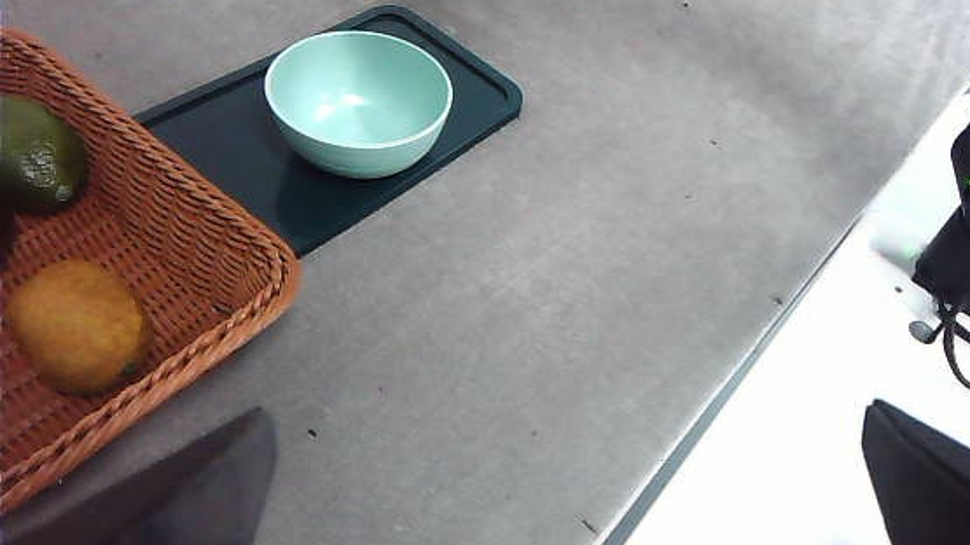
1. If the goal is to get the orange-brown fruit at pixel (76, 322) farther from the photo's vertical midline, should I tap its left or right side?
right
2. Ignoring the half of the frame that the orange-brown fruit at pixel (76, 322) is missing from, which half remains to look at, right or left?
left
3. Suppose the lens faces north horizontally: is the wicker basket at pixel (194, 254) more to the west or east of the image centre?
west
